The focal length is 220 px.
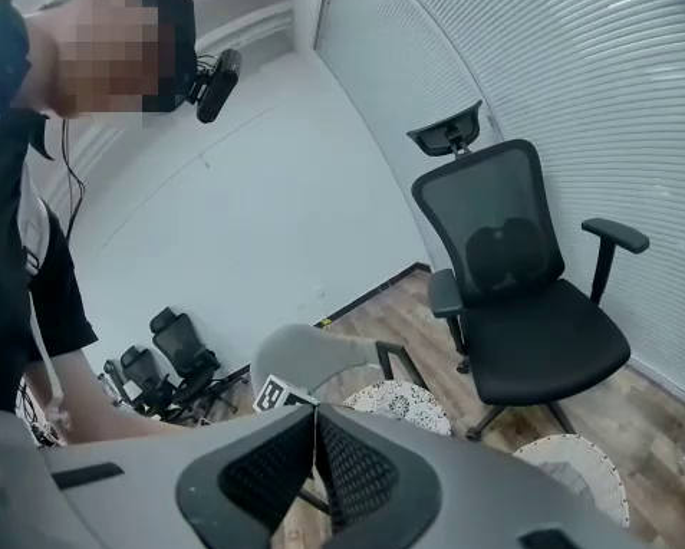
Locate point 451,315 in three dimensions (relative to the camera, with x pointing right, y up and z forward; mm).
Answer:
(264, -94, 495)

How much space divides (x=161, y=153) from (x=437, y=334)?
2951mm

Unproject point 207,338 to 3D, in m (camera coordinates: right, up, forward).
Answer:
(-1.483, -0.682, 2.058)

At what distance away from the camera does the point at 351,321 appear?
2.188 metres

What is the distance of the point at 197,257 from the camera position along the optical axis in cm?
190.4

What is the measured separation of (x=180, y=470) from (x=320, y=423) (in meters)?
0.065

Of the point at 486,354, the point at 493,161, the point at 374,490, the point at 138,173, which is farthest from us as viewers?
the point at 138,173

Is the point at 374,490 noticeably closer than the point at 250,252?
Yes

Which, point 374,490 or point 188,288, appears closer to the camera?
point 374,490

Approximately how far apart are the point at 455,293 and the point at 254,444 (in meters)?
0.579

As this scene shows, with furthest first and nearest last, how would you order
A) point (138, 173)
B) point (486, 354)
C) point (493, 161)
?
point (138, 173)
point (493, 161)
point (486, 354)

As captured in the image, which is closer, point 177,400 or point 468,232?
point 468,232

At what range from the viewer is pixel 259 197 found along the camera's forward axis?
75.88 inches

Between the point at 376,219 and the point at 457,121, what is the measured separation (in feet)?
4.595

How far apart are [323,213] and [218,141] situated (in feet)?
4.058

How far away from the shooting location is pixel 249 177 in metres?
1.871

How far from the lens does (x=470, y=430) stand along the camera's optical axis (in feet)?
2.447

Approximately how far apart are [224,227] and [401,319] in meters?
1.836

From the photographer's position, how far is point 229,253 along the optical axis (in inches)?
77.52

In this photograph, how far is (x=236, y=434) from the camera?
62 mm

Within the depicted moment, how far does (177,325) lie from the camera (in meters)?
1.851

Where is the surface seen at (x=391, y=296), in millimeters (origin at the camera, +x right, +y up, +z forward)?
(506, -225, 2228)

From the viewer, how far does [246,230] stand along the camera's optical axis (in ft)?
6.447
